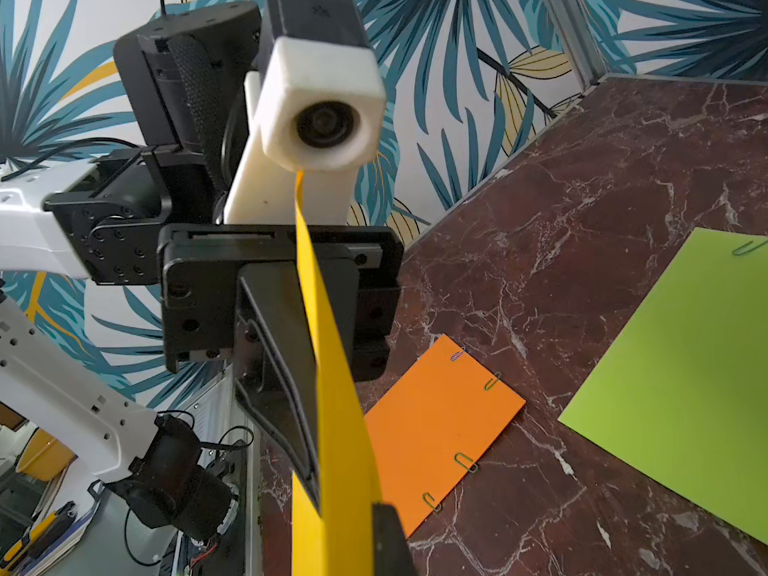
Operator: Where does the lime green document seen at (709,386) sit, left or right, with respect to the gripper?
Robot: right
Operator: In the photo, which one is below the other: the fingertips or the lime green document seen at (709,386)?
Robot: the fingertips
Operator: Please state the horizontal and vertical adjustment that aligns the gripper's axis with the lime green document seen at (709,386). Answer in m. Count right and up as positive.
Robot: 0.240, -0.124
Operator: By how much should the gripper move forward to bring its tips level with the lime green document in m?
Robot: 0.192
